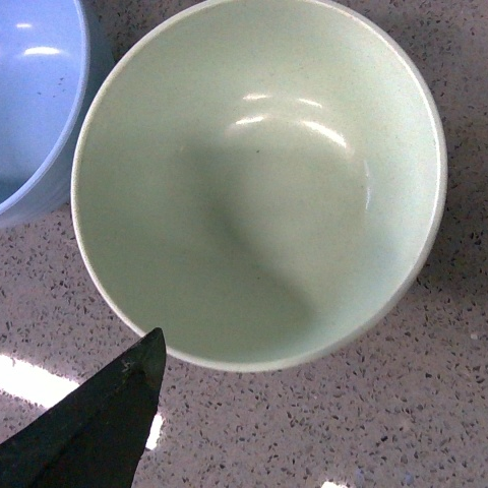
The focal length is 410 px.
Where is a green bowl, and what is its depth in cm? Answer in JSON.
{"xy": [260, 175], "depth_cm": 19.7}
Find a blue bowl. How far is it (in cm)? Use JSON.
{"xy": [39, 60], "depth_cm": 22.6}
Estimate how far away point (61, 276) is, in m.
0.215
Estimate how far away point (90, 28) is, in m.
0.161
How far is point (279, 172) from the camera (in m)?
0.195
